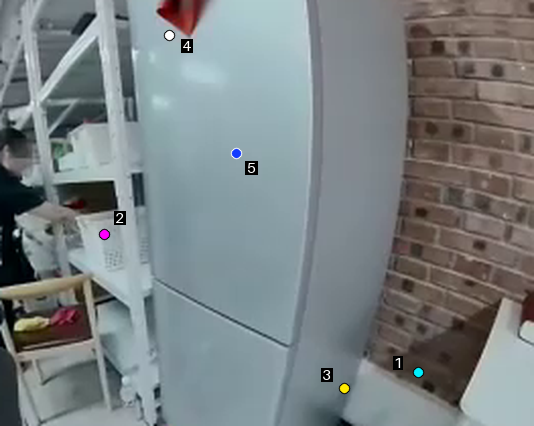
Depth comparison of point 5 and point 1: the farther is point 1.
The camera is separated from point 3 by 111.8 cm.
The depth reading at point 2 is 119.6 cm.
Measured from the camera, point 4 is 76.6 cm away.
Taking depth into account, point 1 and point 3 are 29.7 cm apart.
